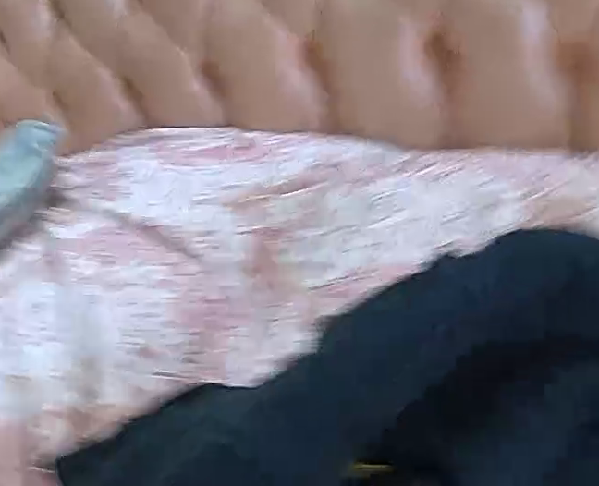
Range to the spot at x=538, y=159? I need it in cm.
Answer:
45.3 centimeters, roughly.
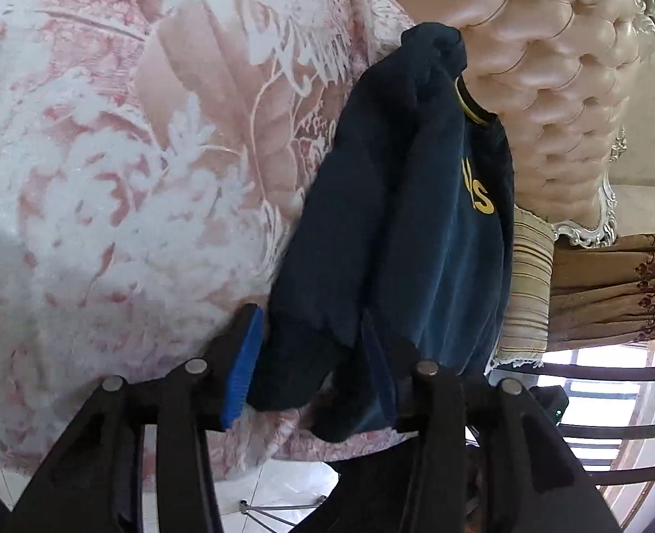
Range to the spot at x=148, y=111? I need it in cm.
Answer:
7.2 centimeters, roughly.
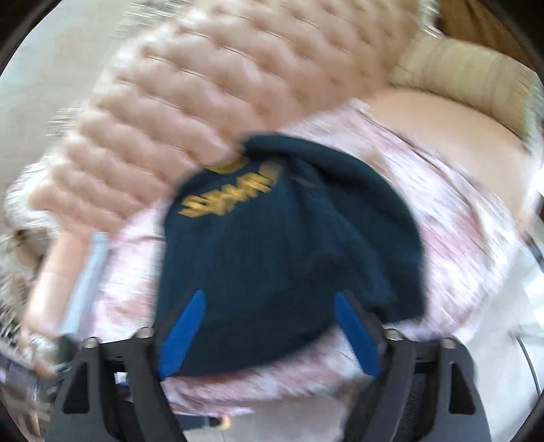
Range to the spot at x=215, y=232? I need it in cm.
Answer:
31.8 centimeters, roughly.
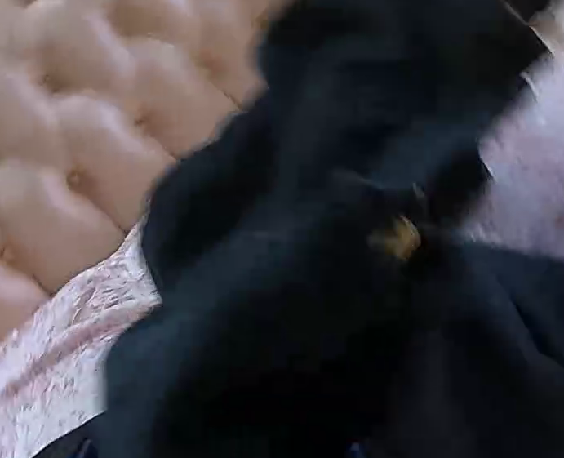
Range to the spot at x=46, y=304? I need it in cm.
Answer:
57.2 centimeters, roughly.
